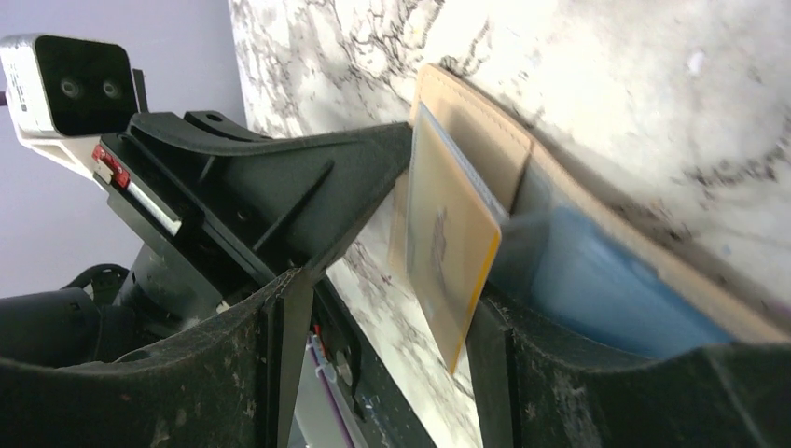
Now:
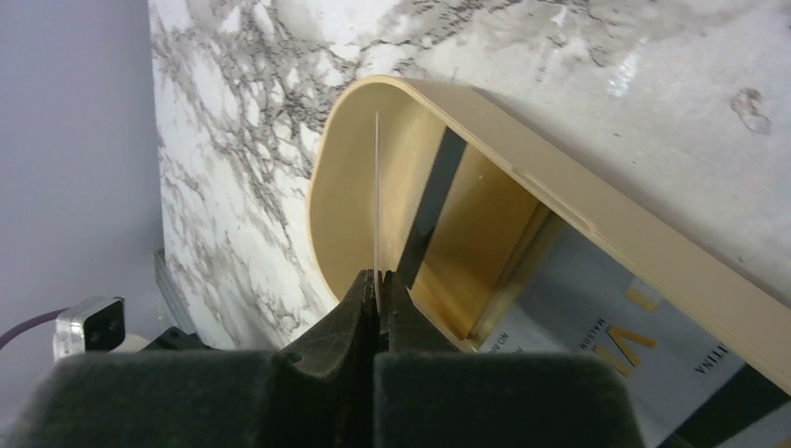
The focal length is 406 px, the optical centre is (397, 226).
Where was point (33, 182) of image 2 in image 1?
[90, 33]
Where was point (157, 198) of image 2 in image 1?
[236, 66]
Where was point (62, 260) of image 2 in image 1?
hidden
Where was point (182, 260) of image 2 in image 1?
[262, 119]
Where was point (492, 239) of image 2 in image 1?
out of view
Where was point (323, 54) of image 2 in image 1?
out of view
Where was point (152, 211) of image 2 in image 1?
[232, 85]
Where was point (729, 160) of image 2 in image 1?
out of view
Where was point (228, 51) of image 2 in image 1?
out of view
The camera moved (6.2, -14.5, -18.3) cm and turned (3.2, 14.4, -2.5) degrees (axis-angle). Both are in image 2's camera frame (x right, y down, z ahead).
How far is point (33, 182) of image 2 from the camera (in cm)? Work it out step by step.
Same point in image 1: (90, 33)
Lens distortion: small
Corrected for the turn = (90, 33) rotated by (-3.2, -14.4, 2.5) degrees = (-87, -6)
Shift in y = -6 - 182 = -188 px
Pixels from centre = -6 - 226 = -232 px
Depth = (focal length * move down - pixels from centre * move ahead) / shift = (406 * (-14.5) - (-232) * (-18.3)) / (-188) = (-5887 - 4245.6) / (-188) = -10132.6 / (-188) = 53.9 cm
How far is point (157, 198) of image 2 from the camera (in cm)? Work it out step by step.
Same point in image 1: (236, 66)
Lens distortion: small
Corrected for the turn = (236, 66) rotated by (-3.2, -14.4, 2.5) degrees = (115, 61)
Shift in y = 61 - 198 = -137 px
Pixels from centre = 61 - 226 = -165 px
Depth = (focal length * move down - pixels from centre * move ahead) / shift = (406 * (-14.5) - (-165) * (-18.3)) / (-137) = (-5887 - 3019.5) / (-137) = -8906.5 / (-137) = 65.0 cm
